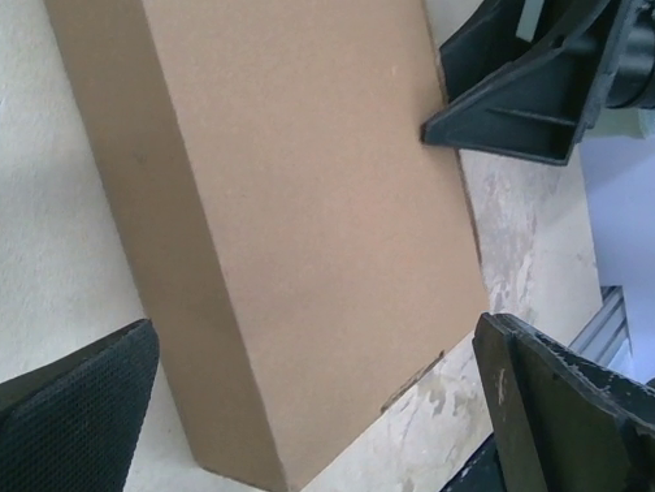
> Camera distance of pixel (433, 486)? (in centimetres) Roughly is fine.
~39 centimetres
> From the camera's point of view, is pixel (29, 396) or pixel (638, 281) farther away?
pixel (638, 281)
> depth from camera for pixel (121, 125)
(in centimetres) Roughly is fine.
~21 centimetres
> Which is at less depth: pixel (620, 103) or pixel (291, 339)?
pixel (291, 339)
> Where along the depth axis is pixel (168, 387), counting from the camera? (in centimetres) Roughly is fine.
~24 centimetres
